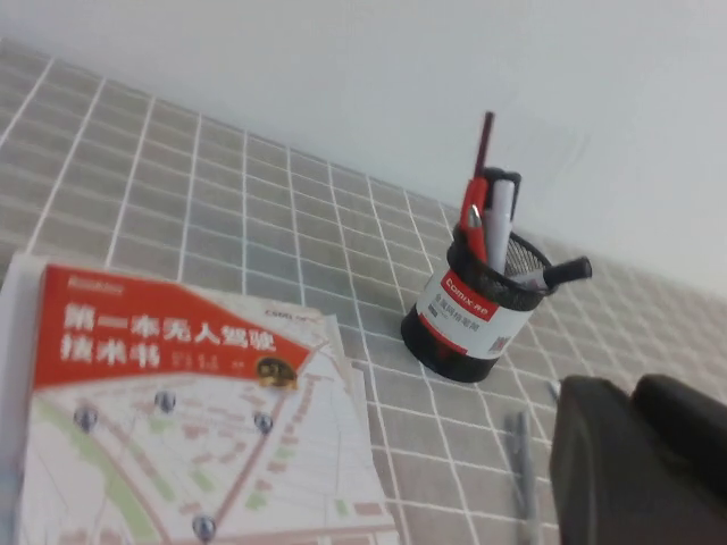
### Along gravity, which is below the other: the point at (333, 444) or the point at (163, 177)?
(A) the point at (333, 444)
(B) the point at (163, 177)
B

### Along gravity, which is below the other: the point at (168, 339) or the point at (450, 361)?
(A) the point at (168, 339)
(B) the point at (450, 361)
B

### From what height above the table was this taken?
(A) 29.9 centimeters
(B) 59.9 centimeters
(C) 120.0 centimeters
A

